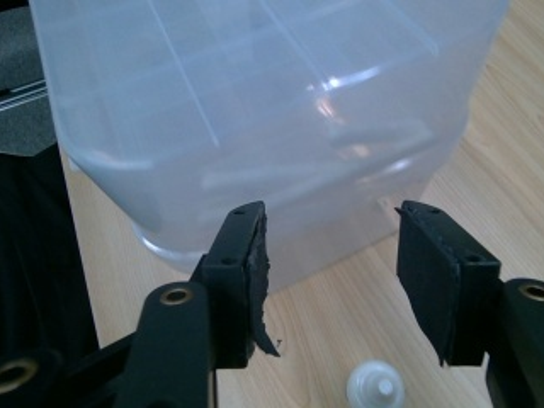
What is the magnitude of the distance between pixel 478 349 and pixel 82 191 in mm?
347

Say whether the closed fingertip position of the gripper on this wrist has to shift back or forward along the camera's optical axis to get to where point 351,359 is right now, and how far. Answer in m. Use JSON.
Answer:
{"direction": "forward", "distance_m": 0.135}

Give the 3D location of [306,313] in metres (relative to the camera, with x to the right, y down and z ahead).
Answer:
(0.026, 0.079, 0.264)

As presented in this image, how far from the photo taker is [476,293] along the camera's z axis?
6.9 centimetres

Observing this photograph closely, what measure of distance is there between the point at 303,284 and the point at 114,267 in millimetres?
151

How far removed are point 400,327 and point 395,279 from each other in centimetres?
3.4

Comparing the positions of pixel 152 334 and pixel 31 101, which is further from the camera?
pixel 31 101

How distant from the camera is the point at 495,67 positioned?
13.83 inches

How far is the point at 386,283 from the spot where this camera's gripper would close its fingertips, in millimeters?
176

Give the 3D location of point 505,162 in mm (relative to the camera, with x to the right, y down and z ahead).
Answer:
(201, -36, 300)

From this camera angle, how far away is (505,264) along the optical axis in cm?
26.1

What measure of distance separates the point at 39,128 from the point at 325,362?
4.462 feet

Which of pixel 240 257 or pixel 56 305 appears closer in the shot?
pixel 240 257

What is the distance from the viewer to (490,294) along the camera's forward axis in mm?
68

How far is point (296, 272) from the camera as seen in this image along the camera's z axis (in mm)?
267

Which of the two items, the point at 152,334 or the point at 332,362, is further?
the point at 332,362

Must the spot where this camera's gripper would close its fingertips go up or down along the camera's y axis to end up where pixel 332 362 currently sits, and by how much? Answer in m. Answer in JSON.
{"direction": "down", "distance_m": 0.099}

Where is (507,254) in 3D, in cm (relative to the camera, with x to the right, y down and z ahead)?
(17.8, 3.8, 26.4)

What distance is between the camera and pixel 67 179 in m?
0.353

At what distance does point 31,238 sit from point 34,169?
119 millimetres

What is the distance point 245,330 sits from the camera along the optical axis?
0.075 m

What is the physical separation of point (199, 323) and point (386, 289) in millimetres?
228

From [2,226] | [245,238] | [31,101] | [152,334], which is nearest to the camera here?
[152,334]

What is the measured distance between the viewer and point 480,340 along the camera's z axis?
0.071 meters

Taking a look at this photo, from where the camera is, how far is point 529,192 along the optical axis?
11.18 inches

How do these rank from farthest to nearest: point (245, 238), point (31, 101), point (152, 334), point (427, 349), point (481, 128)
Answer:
point (31, 101) > point (481, 128) > point (427, 349) > point (245, 238) > point (152, 334)

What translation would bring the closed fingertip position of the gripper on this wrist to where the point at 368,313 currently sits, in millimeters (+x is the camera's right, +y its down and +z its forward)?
(51, 70, 147)
